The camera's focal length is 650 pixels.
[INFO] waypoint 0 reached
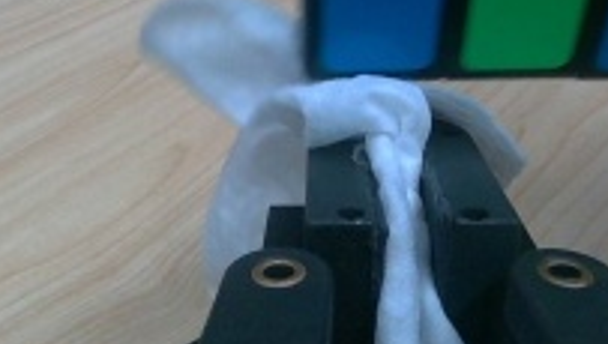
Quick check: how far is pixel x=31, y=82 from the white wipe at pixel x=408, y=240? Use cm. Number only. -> 24.8
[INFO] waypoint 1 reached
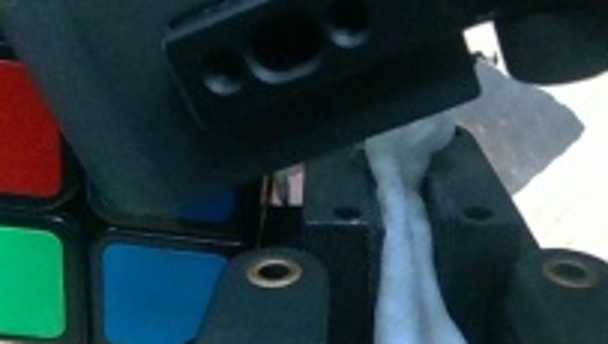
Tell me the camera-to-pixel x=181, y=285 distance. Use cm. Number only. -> 11.5
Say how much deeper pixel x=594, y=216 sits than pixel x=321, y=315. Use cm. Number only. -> 19.4
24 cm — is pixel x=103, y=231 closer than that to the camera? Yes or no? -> yes
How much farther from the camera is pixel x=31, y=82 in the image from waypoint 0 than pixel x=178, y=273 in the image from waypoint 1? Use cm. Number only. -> 17.0
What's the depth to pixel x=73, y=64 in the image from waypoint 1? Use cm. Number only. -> 7.8
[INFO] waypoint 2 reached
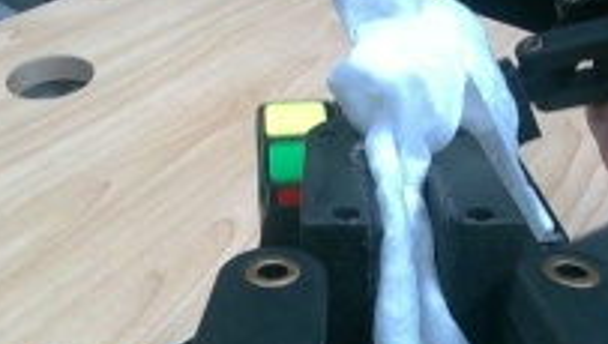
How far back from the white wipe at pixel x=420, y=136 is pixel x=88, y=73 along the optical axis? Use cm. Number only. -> 31.1
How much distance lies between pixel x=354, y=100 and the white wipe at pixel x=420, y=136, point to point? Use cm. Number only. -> 1.1
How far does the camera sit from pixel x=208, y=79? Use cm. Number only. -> 39.3
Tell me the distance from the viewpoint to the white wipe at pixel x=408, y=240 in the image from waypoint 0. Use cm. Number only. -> 8.6
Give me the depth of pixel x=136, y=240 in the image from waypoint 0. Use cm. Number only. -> 21.8
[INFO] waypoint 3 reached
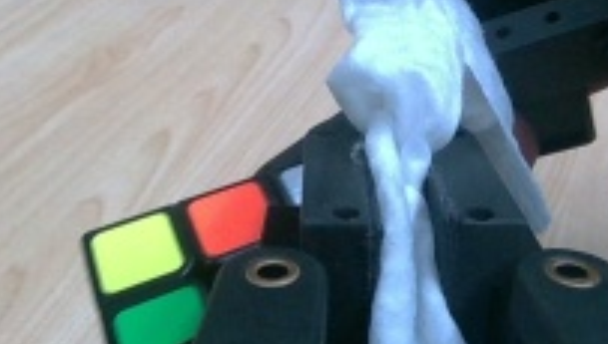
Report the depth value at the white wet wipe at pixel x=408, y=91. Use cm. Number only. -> 9.5
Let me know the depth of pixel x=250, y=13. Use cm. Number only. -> 38.6
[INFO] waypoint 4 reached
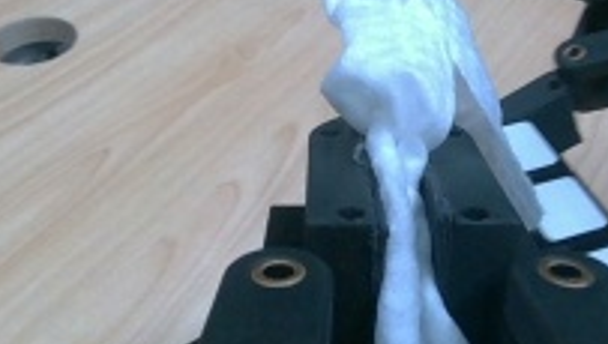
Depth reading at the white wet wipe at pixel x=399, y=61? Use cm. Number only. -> 9.8
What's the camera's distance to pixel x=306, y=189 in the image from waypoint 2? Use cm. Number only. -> 8.6
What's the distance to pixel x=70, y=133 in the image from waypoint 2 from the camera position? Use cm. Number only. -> 34.8
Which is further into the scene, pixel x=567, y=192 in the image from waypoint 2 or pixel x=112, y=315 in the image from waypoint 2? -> pixel x=567, y=192 in the image from waypoint 2
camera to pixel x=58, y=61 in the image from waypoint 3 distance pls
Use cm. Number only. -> 34.2
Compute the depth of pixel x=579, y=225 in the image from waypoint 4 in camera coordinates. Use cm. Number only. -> 12.1
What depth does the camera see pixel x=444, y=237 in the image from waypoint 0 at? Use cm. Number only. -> 7.9
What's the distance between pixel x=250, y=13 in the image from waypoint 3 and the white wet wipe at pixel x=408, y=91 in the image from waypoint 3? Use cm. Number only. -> 30.7
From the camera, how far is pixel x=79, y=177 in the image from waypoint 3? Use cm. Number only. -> 28.4
